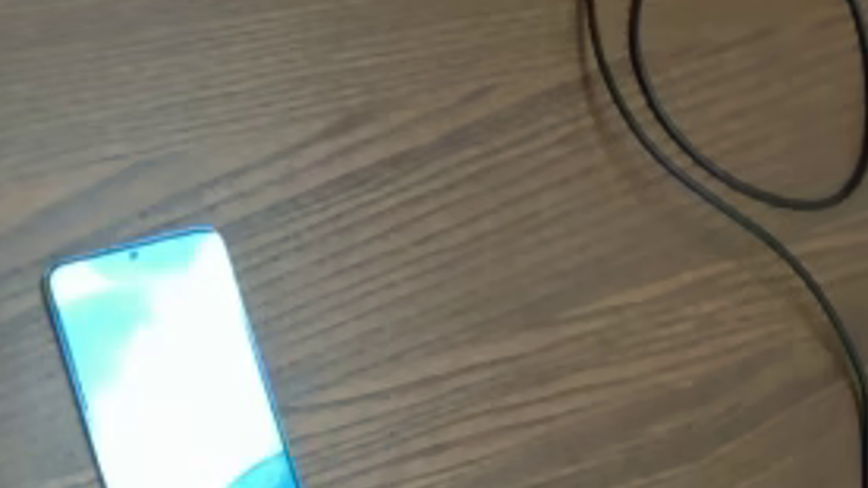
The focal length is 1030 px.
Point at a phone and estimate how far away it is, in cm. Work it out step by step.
Pixel: (149, 313)
Edge pixels: (97, 457), (271, 402)
Size in the image = √((271 - 97)² + (457 - 402)²) = 182 px
Actual size ≈ 7.3 cm
Depth = focal length · actual size / size in the image = 1030 · 7.3 / 182 = 41.3 cm
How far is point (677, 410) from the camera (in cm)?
51.7
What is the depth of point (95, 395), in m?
0.408
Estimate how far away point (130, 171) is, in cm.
43.7
